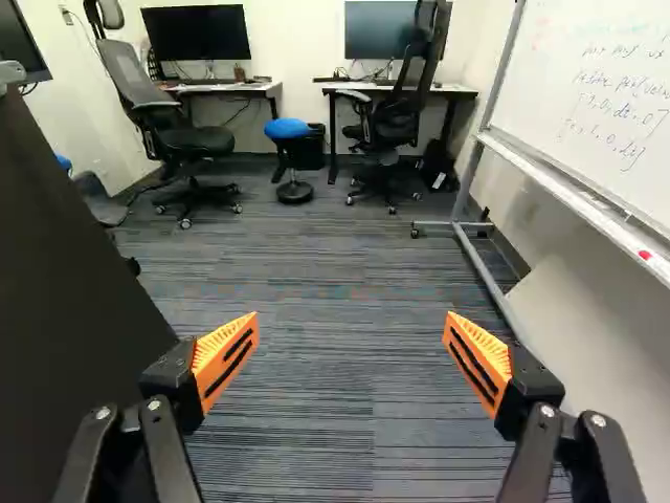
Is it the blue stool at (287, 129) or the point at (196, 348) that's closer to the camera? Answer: The point at (196, 348).
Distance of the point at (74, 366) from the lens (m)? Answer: Roughly 0.473 m.
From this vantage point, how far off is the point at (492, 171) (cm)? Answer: Roughly 173.9 cm.
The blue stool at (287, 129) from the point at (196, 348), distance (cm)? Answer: Roughly 184.9 cm.
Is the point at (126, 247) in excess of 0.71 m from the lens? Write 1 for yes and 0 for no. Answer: 1
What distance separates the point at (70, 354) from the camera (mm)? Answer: Roughly 466 mm.
